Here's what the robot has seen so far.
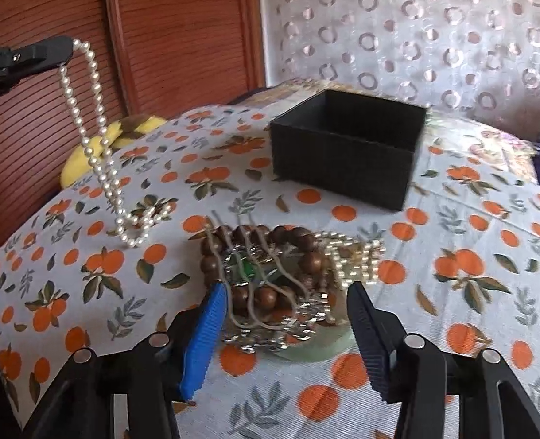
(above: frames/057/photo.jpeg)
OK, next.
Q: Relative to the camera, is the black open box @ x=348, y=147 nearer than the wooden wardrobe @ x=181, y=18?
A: Yes
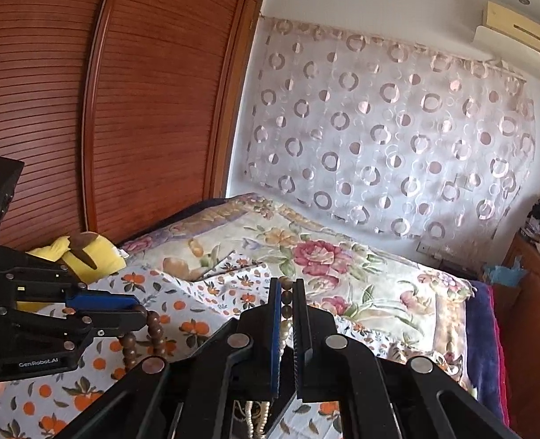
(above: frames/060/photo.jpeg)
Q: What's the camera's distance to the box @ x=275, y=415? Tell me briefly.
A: Roughly 25.2 centimetres.
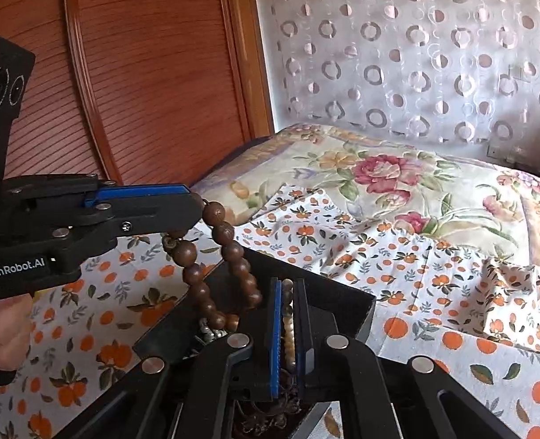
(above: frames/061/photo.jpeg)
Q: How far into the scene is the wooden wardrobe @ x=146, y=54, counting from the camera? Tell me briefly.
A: It's about 77.0 centimetres away.
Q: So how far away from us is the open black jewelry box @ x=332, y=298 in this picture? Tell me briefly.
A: The depth is 19.1 centimetres.
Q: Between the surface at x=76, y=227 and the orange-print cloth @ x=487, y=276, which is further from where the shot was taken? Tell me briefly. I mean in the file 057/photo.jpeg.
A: The surface at x=76, y=227.
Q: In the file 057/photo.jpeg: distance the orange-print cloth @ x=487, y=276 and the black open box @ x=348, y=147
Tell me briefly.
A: roughly 14.8 centimetres
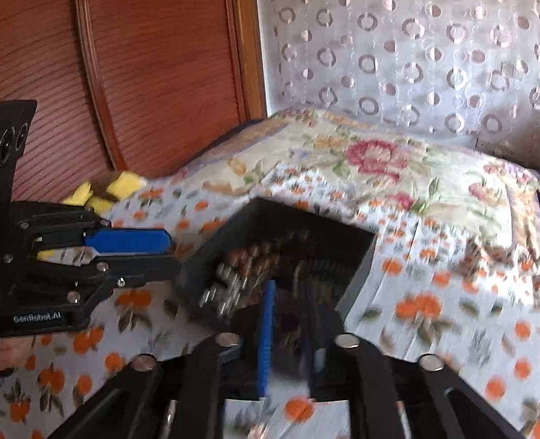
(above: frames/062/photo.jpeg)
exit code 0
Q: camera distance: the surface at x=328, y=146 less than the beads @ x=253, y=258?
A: No
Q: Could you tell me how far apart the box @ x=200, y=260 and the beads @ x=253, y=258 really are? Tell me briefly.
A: Approximately 5.1 centimetres.
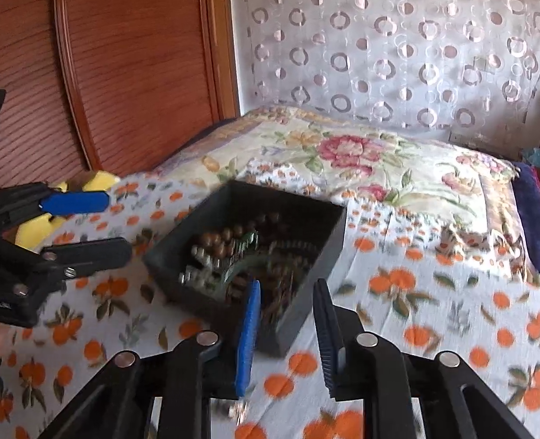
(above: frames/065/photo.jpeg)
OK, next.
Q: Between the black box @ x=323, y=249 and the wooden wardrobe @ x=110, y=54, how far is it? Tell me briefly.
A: 99.3 centimetres or so.
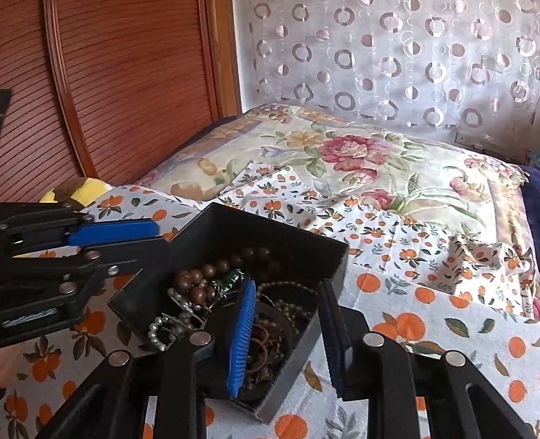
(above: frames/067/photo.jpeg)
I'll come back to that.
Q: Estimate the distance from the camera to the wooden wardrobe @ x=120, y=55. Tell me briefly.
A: Looks like 72.3 centimetres.
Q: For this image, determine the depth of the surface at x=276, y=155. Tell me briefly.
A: 99.7 centimetres.
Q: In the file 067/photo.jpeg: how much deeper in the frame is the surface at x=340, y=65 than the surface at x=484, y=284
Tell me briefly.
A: 127.3 centimetres farther.
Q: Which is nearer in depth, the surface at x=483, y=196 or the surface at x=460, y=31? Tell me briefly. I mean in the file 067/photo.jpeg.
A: The surface at x=483, y=196 is closest.
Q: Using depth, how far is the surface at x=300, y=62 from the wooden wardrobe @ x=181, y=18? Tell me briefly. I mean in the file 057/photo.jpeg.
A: About 144.7 centimetres, straight-line.
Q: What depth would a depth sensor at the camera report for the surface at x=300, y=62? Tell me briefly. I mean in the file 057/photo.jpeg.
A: 201.0 centimetres from the camera.
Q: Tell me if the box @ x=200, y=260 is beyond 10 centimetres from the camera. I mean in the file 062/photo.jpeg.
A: Yes
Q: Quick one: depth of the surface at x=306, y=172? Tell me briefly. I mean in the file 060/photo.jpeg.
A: About 218.5 centimetres.
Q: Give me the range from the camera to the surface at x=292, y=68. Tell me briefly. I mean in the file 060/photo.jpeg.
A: Roughly 196.4 centimetres.
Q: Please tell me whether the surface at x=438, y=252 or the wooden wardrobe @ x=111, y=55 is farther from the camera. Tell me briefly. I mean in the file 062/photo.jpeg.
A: The wooden wardrobe @ x=111, y=55 sits farther back.
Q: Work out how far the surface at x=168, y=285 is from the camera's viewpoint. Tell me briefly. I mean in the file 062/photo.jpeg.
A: The camera is 26.9 centimetres from the surface at x=168, y=285.
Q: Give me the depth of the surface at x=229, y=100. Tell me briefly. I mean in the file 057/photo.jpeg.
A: The camera is 123.7 centimetres from the surface at x=229, y=100.
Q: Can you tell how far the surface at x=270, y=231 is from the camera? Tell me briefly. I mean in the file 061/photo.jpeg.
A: Depth: 74.6 centimetres.
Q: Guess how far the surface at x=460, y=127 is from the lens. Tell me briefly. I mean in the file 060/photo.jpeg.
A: Estimated at 150.2 centimetres.
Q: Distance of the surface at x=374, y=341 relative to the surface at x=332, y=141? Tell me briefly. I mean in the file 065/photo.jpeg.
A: It comes to 113.4 centimetres.
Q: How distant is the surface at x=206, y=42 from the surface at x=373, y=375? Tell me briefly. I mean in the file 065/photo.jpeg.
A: My estimate is 138.3 centimetres.
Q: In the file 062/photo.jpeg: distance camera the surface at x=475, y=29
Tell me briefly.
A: The depth is 102.5 centimetres.
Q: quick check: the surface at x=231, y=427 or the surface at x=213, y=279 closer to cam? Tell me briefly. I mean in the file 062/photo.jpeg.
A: The surface at x=231, y=427 is nearer the lens.
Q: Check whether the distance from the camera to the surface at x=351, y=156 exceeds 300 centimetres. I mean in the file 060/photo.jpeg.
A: No
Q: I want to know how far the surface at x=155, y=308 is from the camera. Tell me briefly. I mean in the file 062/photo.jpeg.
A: Roughly 24.7 centimetres from the viewpoint.
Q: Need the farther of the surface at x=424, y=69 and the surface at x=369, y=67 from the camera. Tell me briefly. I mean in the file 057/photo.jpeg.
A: The more distant is the surface at x=369, y=67.
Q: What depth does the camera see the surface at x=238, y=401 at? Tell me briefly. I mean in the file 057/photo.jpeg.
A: That's 11.9 centimetres.
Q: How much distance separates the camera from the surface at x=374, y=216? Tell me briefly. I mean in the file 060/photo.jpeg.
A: Somewhere near 202.0 centimetres.
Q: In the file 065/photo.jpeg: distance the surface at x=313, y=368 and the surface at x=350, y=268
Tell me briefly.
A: About 10.3 centimetres.
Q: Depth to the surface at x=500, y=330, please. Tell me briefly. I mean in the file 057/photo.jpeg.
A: The surface at x=500, y=330 sits about 11.8 centimetres away.
